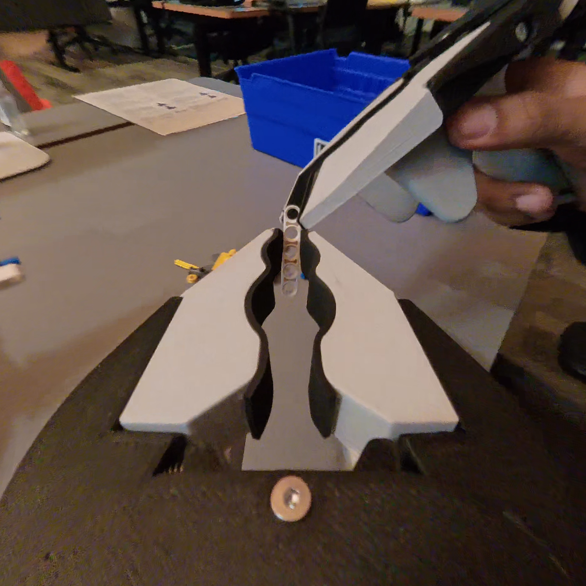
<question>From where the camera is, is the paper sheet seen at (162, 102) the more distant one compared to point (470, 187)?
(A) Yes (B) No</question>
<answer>(A) Yes</answer>
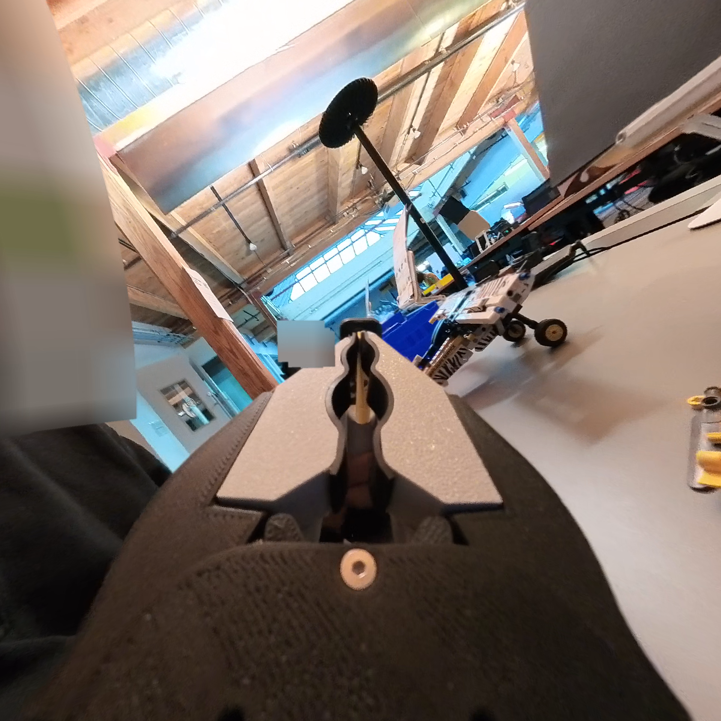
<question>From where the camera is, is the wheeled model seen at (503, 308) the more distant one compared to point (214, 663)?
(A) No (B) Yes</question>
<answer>(B) Yes</answer>
